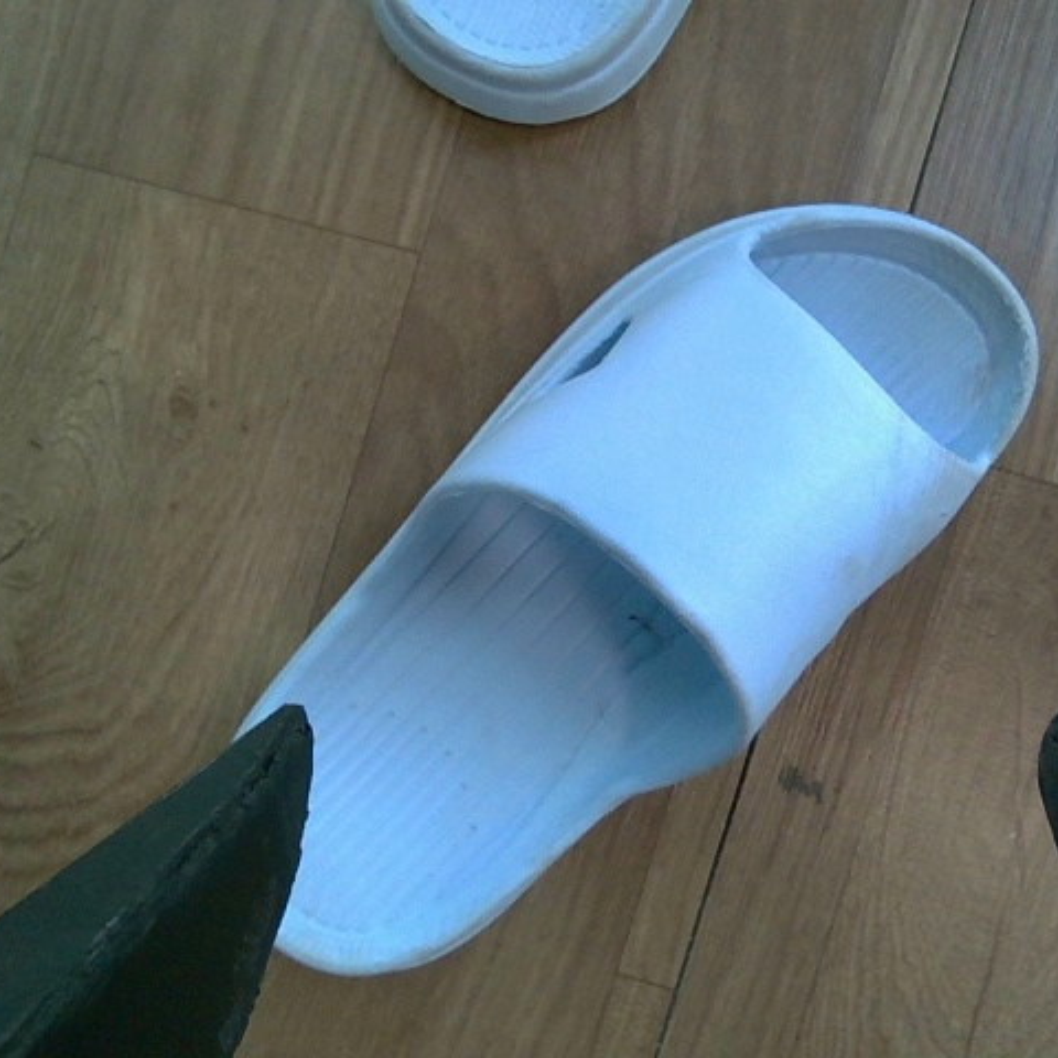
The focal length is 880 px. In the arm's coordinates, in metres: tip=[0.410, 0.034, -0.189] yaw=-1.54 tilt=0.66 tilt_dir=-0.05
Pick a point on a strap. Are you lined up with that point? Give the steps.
Strap: pixel (715, 441)
Spot straight below the gripper: (600, 691)
Error right in the picture ~ 0.021 m
Error up in the picture ~ 0.054 m
Picture right, in the arm's axes = (cos(yaw), sin(yaw)) = (cos(-1.54), sin(-1.54)) = (0.031, -1.000)
Picture up, in the arm's axes = (-sin(yaw), cos(yaw)) = (1.000, 0.031)
Move = error right * picture right + error up * picture up = 0.021 * (0.031, -1.000) + 0.054 * (1.000, 0.031) = (0.055, -0.019) m
New position = tip + move = (0.410, 0.034) + (0.055, -0.019) = (0.465, 0.015) m
Length of the move = sqrt(0.055**2 + (-0.019)**2) = 0.058 m
Lined up (within 0.02 m)? 0.058 >= 0.02, so no
